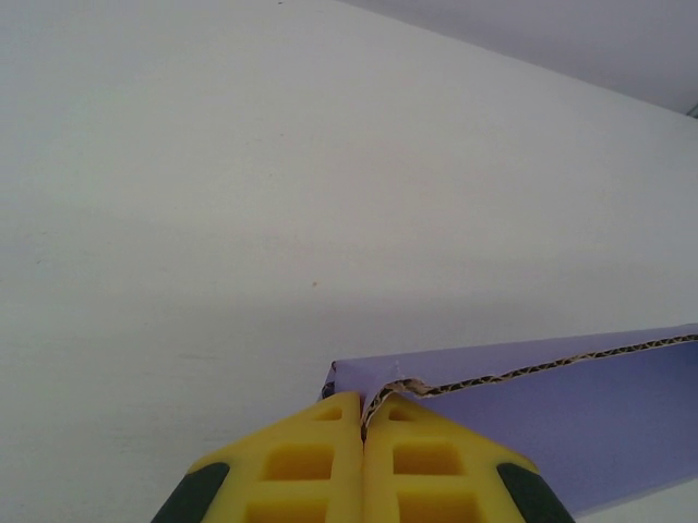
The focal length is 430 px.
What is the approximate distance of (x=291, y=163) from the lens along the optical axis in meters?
0.295

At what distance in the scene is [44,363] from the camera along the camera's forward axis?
176 mm

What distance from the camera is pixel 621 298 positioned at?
1.095 feet

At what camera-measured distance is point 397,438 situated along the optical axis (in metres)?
0.071

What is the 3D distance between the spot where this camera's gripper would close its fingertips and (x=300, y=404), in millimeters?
116

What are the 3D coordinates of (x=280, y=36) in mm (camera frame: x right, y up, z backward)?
(-60, 206, -390)

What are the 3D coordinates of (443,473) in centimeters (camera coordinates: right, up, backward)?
(1.6, -3.5, -7.1)

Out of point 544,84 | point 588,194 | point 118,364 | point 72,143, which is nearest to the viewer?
point 118,364

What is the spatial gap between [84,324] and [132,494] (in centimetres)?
7.6

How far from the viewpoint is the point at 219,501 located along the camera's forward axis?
0.055 metres

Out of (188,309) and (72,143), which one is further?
(72,143)

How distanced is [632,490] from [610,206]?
0.276m

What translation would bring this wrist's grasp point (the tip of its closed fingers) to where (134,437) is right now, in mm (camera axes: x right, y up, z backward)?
(-87, -37, -79)

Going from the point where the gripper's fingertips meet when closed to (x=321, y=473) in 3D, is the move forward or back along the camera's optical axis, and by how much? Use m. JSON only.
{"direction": "back", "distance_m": 0.021}

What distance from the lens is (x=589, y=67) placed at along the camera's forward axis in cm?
61.7

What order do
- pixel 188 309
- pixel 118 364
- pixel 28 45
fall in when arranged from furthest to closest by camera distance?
pixel 28 45, pixel 188 309, pixel 118 364

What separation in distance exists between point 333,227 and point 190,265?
3.62 inches

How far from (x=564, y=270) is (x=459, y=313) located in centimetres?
11.8

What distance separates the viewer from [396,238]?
28.8cm

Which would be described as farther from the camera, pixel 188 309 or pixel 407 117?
pixel 407 117

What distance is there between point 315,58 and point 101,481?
358mm

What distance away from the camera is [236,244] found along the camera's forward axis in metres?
0.242

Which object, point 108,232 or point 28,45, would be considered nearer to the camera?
point 108,232

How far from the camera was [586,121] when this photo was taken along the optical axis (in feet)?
1.690

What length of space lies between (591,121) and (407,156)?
32.0cm

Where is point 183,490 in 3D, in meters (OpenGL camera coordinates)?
(-0.022, -0.031, -0.057)

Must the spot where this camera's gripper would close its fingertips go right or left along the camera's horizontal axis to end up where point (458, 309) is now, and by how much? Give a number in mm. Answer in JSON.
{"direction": "right", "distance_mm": 69}
